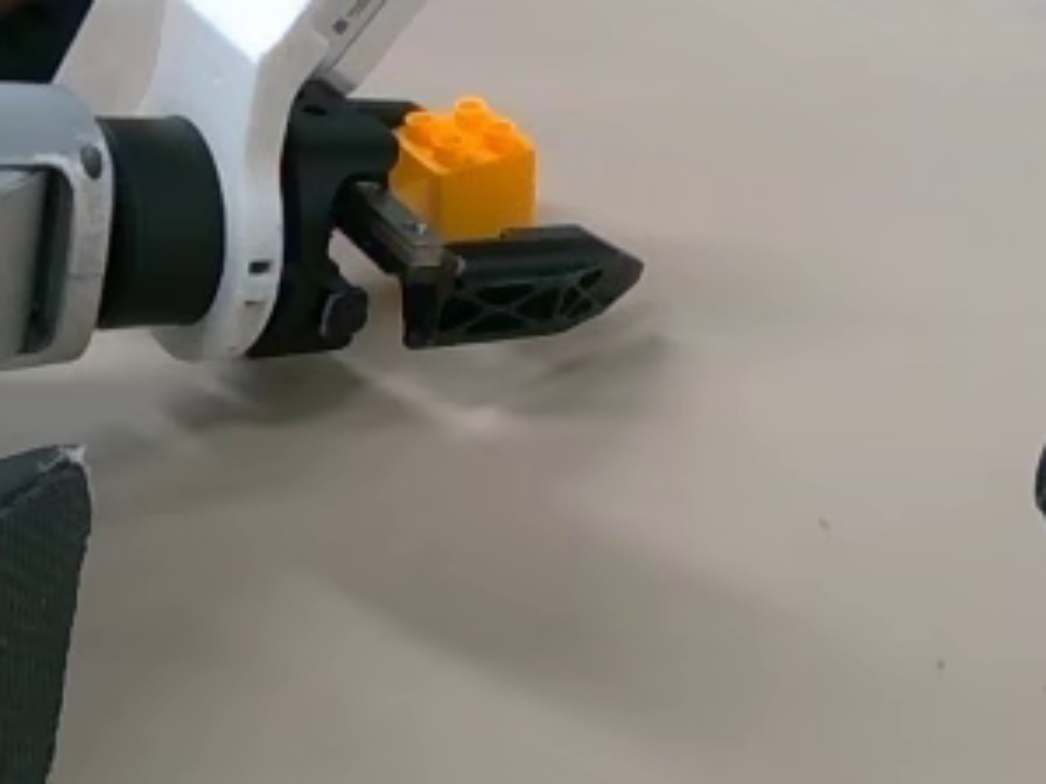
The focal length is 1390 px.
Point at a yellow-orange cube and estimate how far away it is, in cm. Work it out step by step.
Position in the image: (467, 173)
Edges: (397, 169), (533, 169)
Span in the image = 533 - 397 = 136 px
Real span ~ 3.3 cm
Distance from the camera = focal length * real span / span in the image = 1390 * 3.3 / 136 = 33.7 cm
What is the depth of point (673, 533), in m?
0.299
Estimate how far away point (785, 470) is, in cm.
31.7
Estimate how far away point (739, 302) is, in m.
0.373
